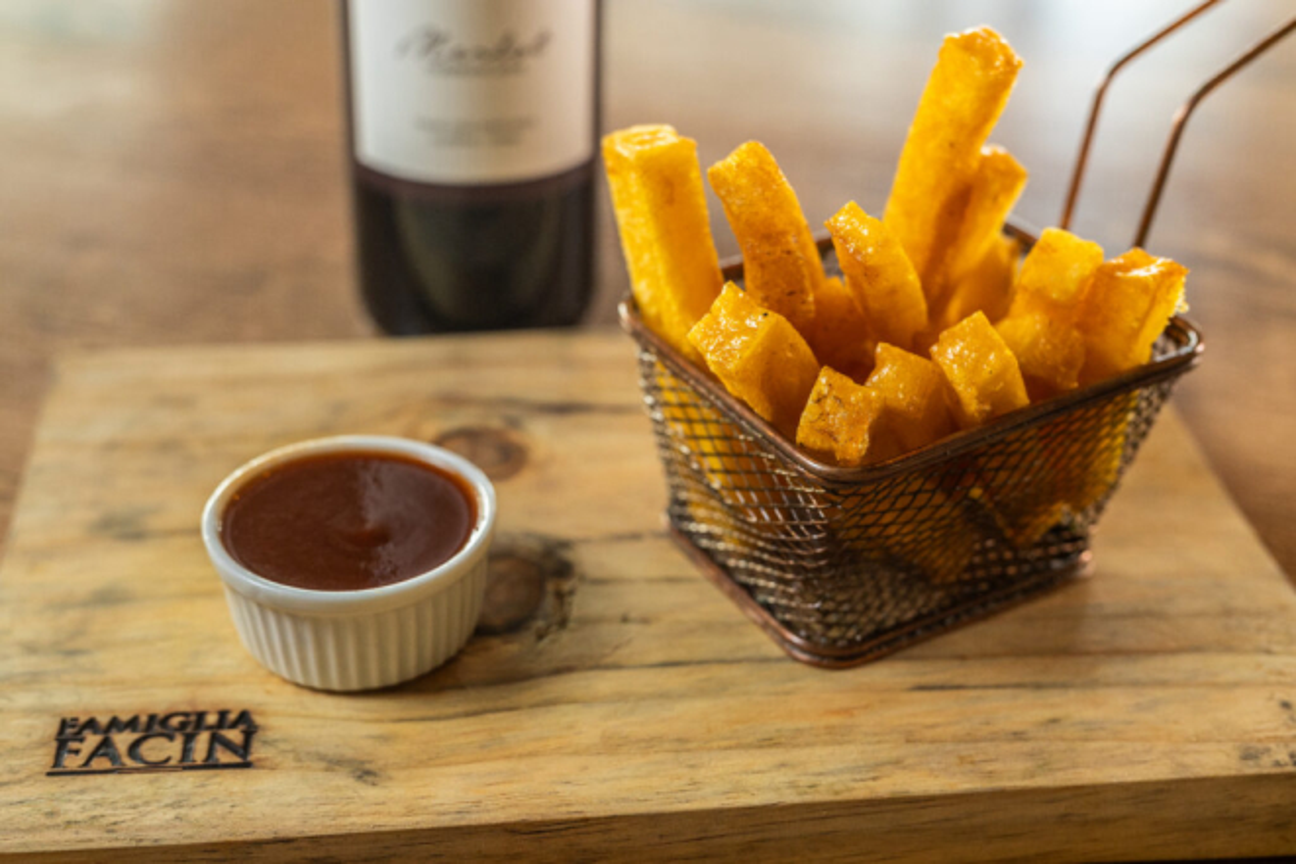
> From this vantage point, how far off is the golden fried polenta fry at (947, 144)?
48.2cm
> What's the depth of the white ceramic ramekin at (355, 616) in this frame?
48.5cm
> Estimate the camera's range to the wire mesh basket at (895, 508).
49.0cm
> Distance of the red dipping sauce at (348, 520) from the lens?
51.2cm
> Which is farther out, point (136, 420) or the ramekin rim at (359, 596)?
point (136, 420)
> How far away from the viewer does point (95, 490) sit?
56.7cm
> Checking: how far is point (87, 624) from my camera right now?
51.7cm
> From this vantage point, how far off is point (742, 510)?
51.2cm
